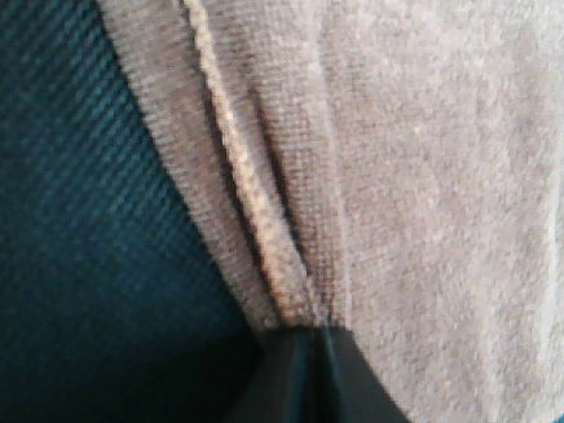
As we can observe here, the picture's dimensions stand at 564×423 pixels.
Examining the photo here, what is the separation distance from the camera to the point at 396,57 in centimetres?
13.7

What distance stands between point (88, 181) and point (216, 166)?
2.2 cm

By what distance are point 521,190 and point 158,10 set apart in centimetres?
11.0

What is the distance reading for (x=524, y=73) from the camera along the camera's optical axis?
16.8 cm

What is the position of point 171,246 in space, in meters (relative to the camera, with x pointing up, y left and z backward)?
(-0.006, 0.018, -0.104)

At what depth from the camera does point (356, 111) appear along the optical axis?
0.129m

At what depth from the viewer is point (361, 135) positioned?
131 mm

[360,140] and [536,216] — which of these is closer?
[360,140]

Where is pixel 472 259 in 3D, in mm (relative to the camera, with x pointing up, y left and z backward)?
(-12, -47, -157)

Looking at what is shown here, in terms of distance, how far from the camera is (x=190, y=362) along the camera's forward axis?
0.348 ft

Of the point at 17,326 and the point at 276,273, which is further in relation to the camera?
the point at 276,273

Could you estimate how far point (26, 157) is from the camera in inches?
3.61

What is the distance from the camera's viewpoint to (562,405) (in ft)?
0.602

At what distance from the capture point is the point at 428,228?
0.146m

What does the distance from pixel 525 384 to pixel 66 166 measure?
136 millimetres

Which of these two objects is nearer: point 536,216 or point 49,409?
point 49,409

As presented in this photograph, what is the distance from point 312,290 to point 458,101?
6.4 cm
